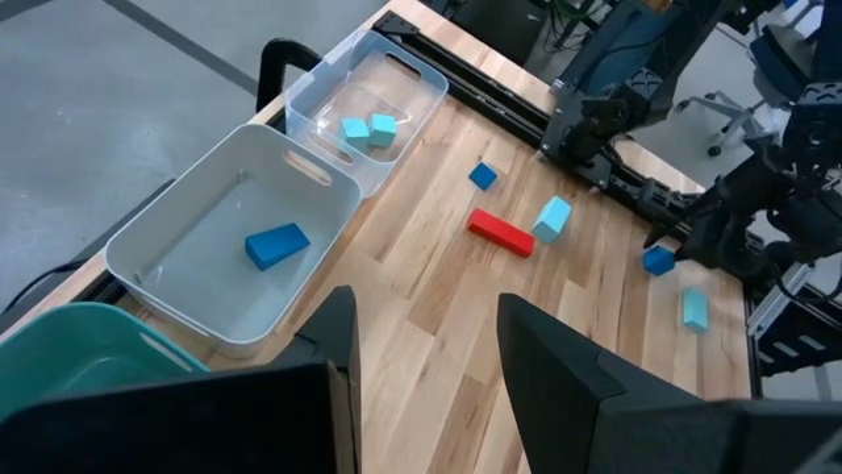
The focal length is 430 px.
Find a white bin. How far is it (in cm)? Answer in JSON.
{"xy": [244, 192], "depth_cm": 45.9}
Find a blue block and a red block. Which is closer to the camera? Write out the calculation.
Blue block: pixel (272, 244), depth: about 42.7 cm
Red block: pixel (490, 225), depth: about 55.1 cm
Compare the depths: 42.7 < 55.1
Answer: blue block
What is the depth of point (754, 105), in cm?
281.5
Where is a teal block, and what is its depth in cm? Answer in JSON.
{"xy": [693, 300], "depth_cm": 62.2}
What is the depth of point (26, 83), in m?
1.31
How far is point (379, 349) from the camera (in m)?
0.43
